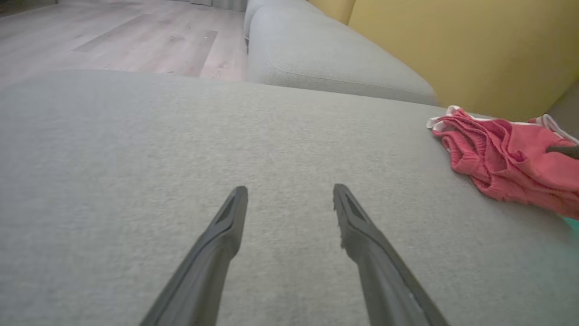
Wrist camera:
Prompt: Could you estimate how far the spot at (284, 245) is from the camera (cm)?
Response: 15.3 centimetres

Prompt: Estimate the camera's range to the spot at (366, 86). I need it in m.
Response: 0.603 metres

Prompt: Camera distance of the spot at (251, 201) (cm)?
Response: 17.3 centimetres

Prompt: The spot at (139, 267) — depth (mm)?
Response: 128 millimetres

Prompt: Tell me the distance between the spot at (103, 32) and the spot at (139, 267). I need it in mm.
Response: 2121 millimetres

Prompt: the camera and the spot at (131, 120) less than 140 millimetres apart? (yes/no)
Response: no

